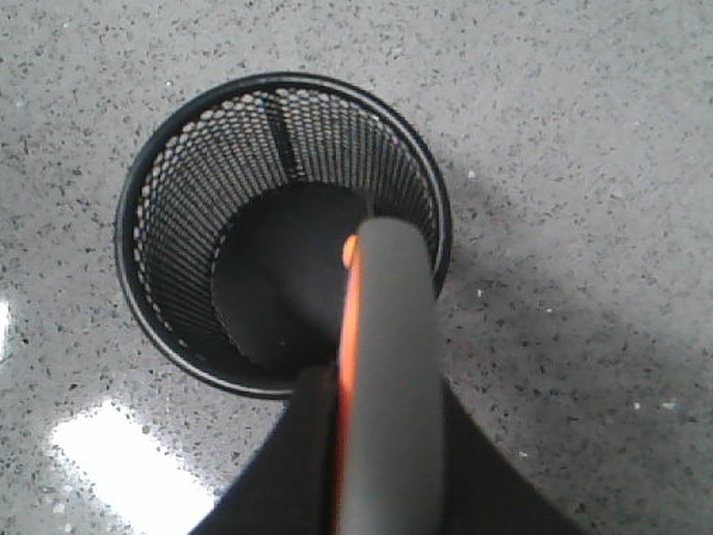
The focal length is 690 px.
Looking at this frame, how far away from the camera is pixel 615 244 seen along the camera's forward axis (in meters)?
0.280

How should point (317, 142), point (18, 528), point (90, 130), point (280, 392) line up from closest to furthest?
point (280, 392) < point (317, 142) < point (18, 528) < point (90, 130)

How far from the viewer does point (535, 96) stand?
291mm

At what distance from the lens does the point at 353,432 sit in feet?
0.247

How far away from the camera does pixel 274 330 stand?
0.864 feet

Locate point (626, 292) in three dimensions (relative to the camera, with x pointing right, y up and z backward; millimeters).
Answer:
(108, -10, -276)

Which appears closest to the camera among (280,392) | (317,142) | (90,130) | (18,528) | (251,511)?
(251,511)

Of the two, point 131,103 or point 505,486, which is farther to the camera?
point 131,103

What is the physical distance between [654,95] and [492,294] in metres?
0.113

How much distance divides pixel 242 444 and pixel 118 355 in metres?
0.059

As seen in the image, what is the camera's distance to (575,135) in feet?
0.944

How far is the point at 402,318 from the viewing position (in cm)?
8.6

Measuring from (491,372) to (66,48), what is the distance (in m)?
0.222

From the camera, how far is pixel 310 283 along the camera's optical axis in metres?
0.267

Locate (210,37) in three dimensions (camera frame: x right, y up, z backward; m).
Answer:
(-0.063, 0.099, -0.295)

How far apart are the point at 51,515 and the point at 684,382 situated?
243mm

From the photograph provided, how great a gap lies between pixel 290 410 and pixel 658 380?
0.215 metres

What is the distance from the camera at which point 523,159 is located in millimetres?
286

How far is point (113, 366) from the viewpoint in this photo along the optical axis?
0.269 metres

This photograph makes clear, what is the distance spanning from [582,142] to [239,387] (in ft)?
0.611

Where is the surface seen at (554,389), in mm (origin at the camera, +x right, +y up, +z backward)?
(77, -47, -269)

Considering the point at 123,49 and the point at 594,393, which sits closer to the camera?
the point at 594,393

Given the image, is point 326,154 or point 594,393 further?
point 594,393
